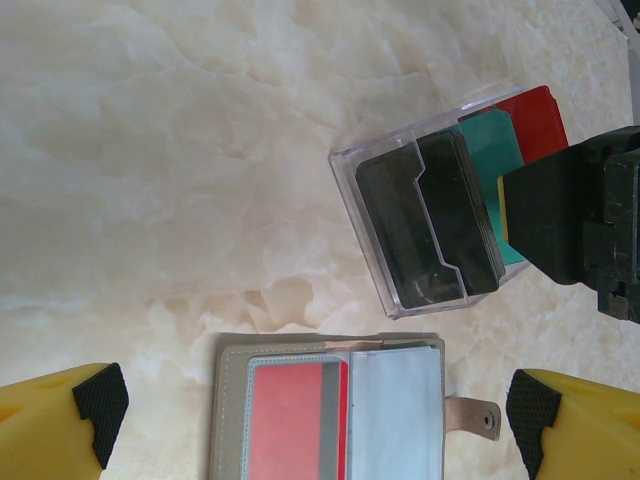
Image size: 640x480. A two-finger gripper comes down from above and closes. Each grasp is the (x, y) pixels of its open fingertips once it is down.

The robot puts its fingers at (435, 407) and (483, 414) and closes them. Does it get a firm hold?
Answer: Yes

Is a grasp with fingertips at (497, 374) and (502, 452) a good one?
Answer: No

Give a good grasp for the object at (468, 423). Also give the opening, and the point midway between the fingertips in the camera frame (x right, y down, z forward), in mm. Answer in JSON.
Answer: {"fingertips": [[460, 369], [460, 456]], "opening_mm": 55, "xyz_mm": [97, 112, 258]}

